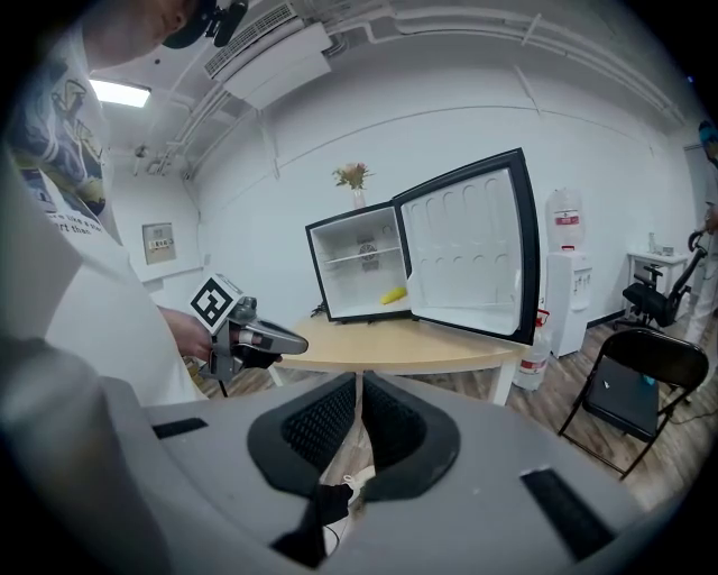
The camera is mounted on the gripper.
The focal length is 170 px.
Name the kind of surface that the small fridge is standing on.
A light wooden table
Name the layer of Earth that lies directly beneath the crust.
The mantle
Find the real distance, not the image one, between point x=475, y=171 and the corn seen at x=393, y=295.
A string stretched from point x=475, y=171 to the corn seen at x=393, y=295 would measure 0.578 m.
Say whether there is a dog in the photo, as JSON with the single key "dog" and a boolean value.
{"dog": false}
Quick one: depth of the corn seen at x=393, y=295?
The depth of the corn seen at x=393, y=295 is 0.780 m.
How far is point x=349, y=365 from me, looking through this camera?
The image puts point x=349, y=365 at a depth of 0.507 m.
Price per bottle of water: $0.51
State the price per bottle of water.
$0.51
Range to point x=263, y=380?
The camera sees point x=263, y=380 at a depth of 1.577 m.
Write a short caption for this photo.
Open mini fridge on a table
